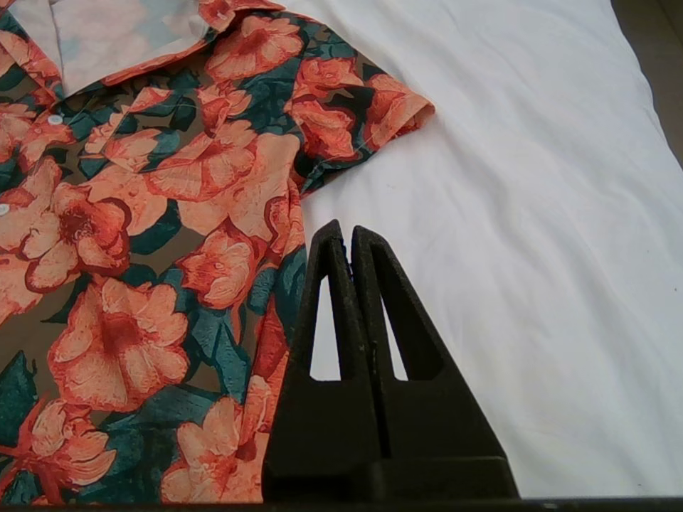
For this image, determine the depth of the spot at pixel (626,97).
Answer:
45 centimeters
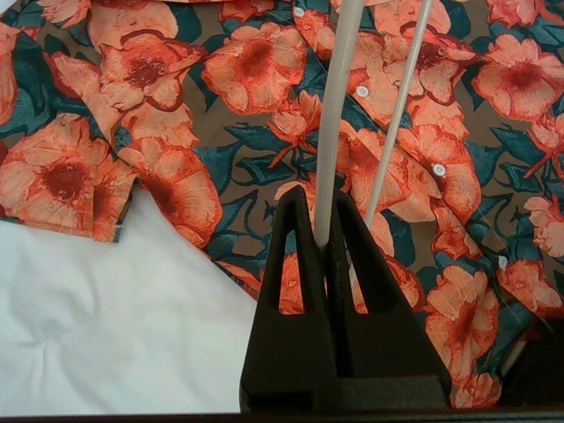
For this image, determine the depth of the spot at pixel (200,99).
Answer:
34 centimeters
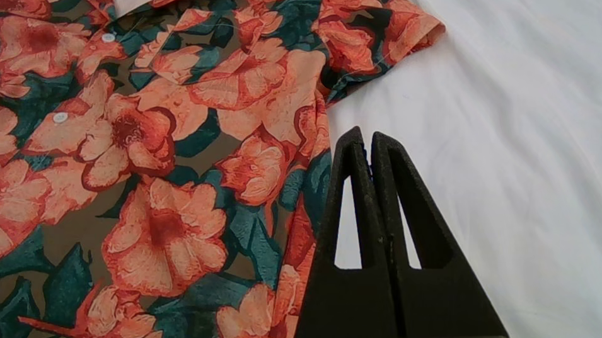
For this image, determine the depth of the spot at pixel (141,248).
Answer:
32 centimeters
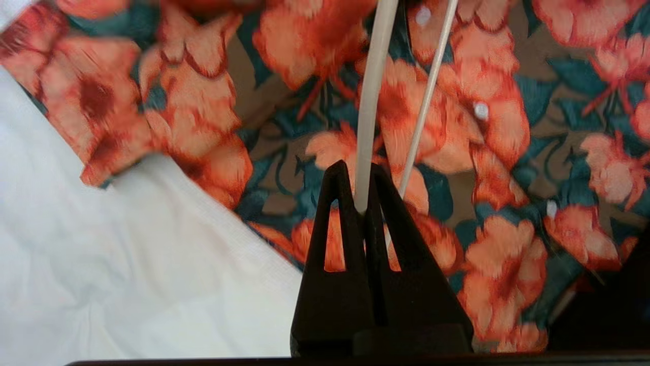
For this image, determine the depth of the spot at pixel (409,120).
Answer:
26 centimeters
